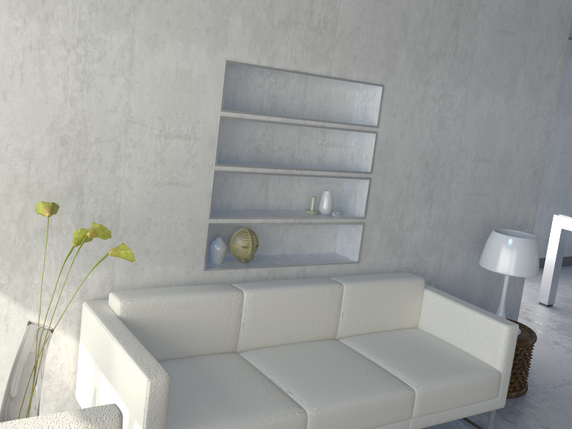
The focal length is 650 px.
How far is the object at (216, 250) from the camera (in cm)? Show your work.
Edges: (218, 236), (218, 264)
Actual size ≈ 13.9 cm
Size in the image = 264 − 236 = 28 px
Depth = focal length × actual size / size in the image = 650 × 13.9 / 28 = 322.7 cm
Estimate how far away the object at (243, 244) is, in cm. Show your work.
Edges: (243, 227), (243, 262)
Actual size ≈ 17.9 cm
Size in the image = 262 − 227 = 35 px
Depth = focal length × actual size / size in the image = 650 × 17.9 / 35 = 332.4 cm
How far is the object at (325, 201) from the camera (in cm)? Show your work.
Edges: (326, 190), (325, 215)
Actual size ≈ 13.7 cm
Size in the image = √((326 − 325)² + (215 − 190)²) = 25 px
Depth = focal length × actual size / size in the image = 650 × 13.7 / 25 = 356.2 cm
